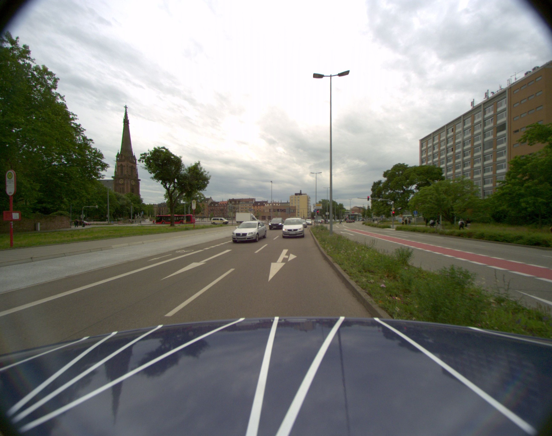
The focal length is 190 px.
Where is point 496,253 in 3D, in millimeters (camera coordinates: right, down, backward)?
(11869, 1780, -10510)

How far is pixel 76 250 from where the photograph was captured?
972 cm

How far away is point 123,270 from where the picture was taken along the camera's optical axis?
23.0ft

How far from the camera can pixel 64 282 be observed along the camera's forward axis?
227 inches

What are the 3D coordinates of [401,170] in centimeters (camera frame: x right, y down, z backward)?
(4054, -1602, -6310)

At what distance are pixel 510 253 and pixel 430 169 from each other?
5858cm

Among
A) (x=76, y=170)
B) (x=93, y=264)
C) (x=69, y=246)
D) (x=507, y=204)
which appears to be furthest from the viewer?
(x=76, y=170)

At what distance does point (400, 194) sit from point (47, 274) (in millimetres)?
73262

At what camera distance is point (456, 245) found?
13439mm

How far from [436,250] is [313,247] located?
6.74m

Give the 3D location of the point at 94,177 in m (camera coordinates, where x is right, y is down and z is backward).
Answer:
(-28.26, -6.54, -30.02)

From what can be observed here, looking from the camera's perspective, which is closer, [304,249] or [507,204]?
[304,249]

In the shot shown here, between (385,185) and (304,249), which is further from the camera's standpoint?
(385,185)

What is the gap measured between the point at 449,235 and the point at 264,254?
21.2 meters

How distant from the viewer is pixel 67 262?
7.92 metres

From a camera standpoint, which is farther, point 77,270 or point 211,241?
point 211,241

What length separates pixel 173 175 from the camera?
1013 inches

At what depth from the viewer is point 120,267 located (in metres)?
7.27

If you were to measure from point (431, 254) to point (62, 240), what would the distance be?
71.9ft

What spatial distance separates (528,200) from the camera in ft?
57.5

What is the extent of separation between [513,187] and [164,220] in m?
72.6

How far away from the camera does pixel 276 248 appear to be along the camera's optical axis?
1105cm

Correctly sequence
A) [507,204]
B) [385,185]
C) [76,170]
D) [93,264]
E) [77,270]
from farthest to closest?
[385,185], [76,170], [507,204], [93,264], [77,270]
